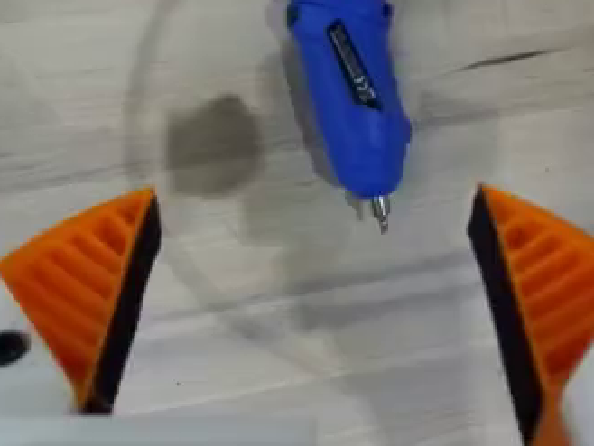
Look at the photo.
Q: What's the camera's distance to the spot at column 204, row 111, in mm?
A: The spot at column 204, row 111 sits about 364 millimetres away.
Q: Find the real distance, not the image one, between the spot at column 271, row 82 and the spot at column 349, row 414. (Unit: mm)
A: 211 millimetres
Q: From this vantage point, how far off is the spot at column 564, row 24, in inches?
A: Depth: 14.7 inches.
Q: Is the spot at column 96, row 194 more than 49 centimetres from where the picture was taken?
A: No
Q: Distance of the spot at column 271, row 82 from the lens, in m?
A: I'd estimate 0.364 metres.
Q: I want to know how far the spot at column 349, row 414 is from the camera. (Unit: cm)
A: I'd estimate 42.1 centimetres.
